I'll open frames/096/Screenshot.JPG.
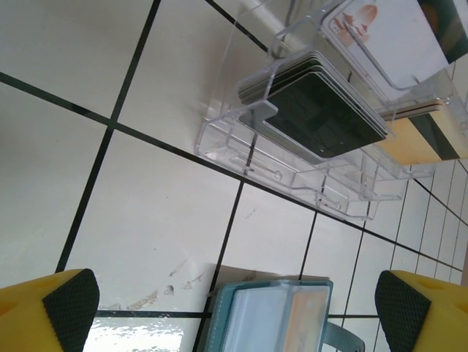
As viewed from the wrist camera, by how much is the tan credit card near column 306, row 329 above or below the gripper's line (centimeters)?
down by 16.7
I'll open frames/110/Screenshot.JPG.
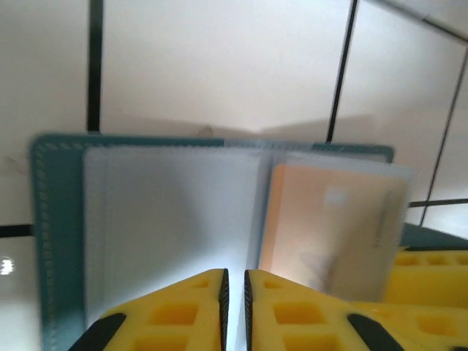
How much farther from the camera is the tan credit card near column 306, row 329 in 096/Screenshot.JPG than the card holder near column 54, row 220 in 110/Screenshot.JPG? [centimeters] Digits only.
17.8
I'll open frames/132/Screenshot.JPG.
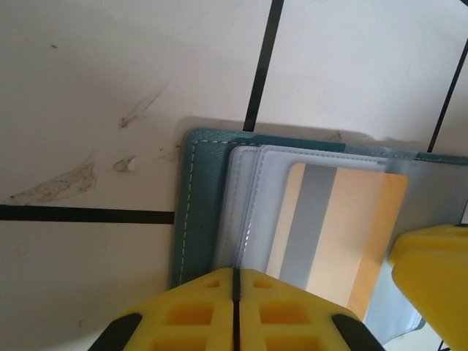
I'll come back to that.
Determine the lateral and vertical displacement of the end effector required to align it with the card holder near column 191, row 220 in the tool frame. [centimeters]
left by 1.4, up by 2.2
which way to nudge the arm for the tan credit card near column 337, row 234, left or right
right
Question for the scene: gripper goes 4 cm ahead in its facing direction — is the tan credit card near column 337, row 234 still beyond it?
No
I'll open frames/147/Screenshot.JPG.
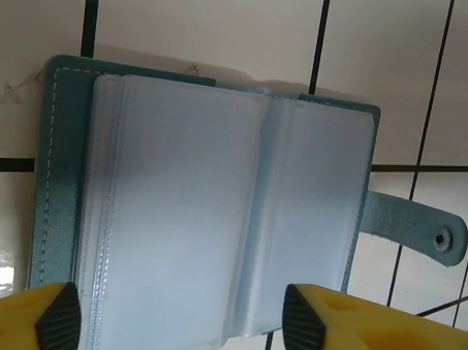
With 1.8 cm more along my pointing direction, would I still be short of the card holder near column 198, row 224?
Yes
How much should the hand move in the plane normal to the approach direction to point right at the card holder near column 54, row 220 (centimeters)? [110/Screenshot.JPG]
left by 5.3, up by 2.4
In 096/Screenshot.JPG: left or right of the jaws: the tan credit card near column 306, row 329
right
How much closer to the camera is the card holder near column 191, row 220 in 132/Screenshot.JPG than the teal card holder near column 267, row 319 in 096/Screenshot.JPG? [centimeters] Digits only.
13.6
